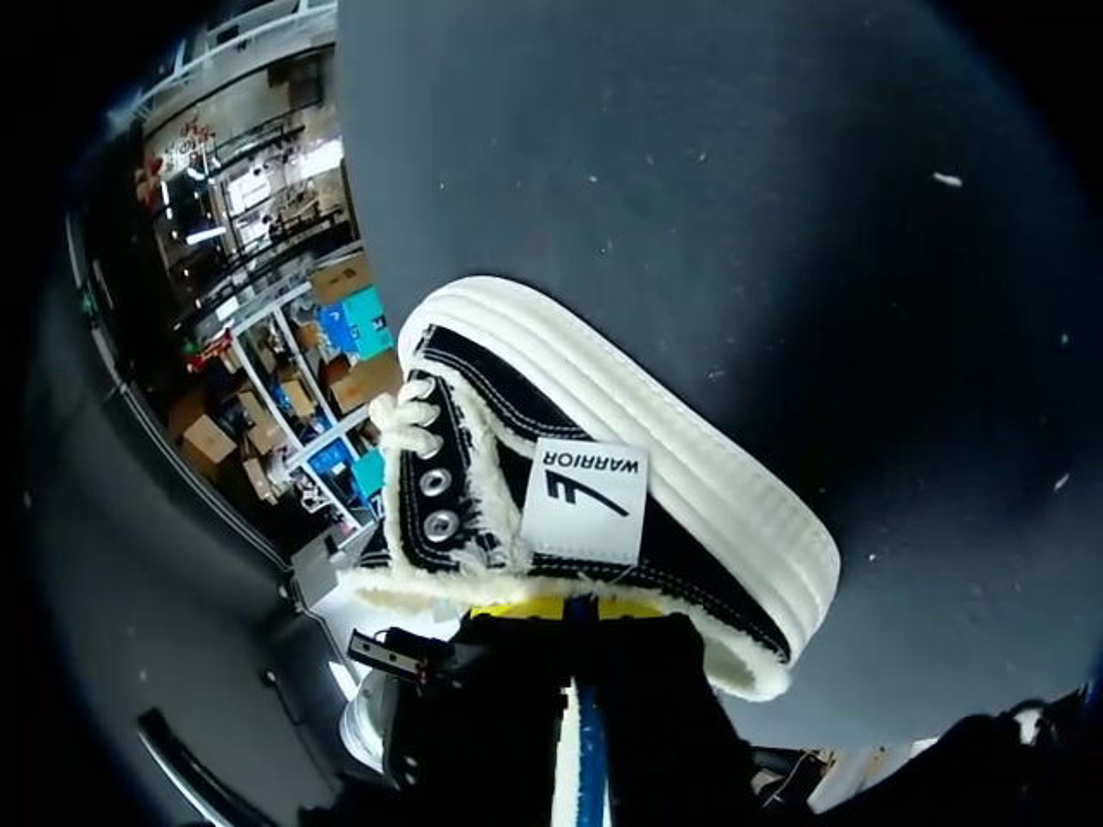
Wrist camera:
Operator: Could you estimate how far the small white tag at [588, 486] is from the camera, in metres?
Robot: Looks like 0.099 m.
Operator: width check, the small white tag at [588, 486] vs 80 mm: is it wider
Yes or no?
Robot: No
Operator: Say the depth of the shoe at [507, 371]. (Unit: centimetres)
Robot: Looks like 13.1 cm.
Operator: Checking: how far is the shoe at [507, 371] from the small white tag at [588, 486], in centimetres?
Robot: Somewhere around 5.7 cm.
